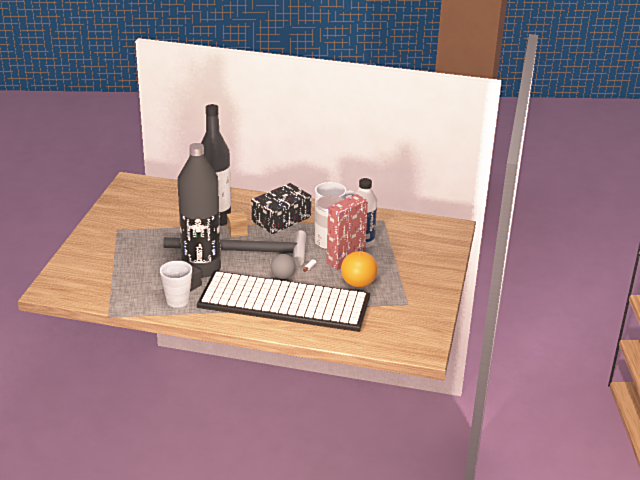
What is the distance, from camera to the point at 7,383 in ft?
10.59

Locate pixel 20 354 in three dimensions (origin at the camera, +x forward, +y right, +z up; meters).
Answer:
(3.342, -0.925, -0.354)

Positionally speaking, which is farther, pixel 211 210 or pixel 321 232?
pixel 321 232

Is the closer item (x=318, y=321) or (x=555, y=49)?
(x=318, y=321)

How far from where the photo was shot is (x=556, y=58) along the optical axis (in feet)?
15.99

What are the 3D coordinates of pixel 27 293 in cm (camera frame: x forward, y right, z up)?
(237.0, -64.0, -11.7)

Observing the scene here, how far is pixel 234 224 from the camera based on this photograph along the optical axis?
2.56 metres

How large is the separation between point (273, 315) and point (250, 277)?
0.14m

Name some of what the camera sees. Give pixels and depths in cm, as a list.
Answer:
- cube [237,224]: 256.1 cm
- keyboard [285,301]: 233.7 cm

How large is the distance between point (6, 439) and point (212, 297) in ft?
3.39

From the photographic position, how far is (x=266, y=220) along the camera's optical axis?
2.59 meters

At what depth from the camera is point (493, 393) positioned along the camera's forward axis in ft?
10.64

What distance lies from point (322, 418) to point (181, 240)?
0.94 m

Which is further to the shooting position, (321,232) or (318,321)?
(321,232)

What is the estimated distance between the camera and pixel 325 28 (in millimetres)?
4773

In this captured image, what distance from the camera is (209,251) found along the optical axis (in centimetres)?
240.2

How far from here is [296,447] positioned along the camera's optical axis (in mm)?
3031

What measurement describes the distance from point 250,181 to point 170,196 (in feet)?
1.06
